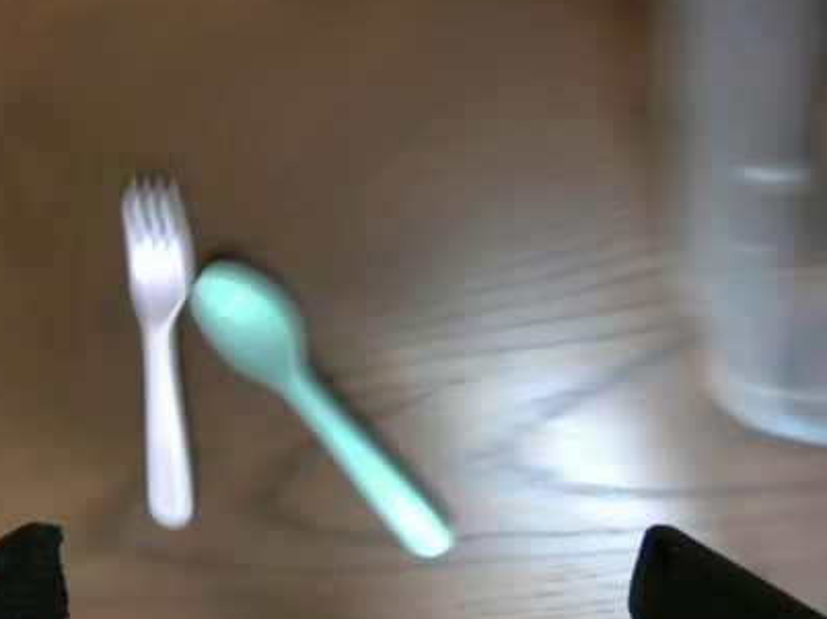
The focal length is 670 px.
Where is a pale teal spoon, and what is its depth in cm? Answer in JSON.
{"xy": [243, 311], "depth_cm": 27.7}
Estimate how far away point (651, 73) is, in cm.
22.6
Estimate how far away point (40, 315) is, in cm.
30.1
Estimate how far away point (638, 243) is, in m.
0.246
